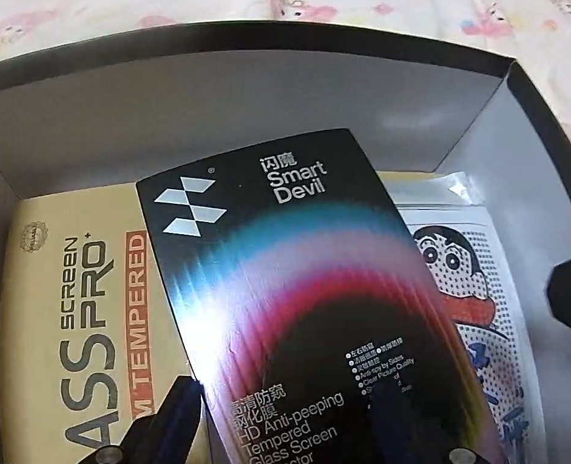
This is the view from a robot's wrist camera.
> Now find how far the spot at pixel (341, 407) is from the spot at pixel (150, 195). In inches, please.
4.5 inches
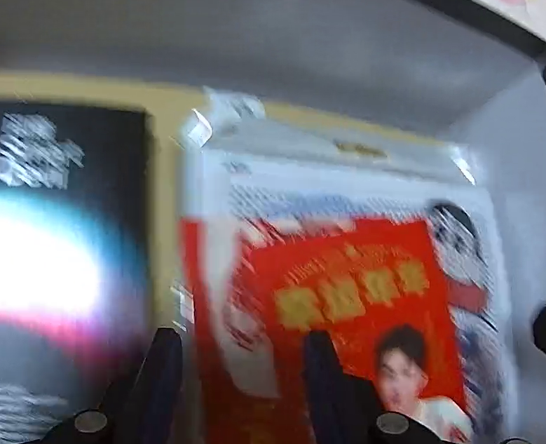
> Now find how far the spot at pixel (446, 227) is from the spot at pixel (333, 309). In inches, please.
3.0 inches
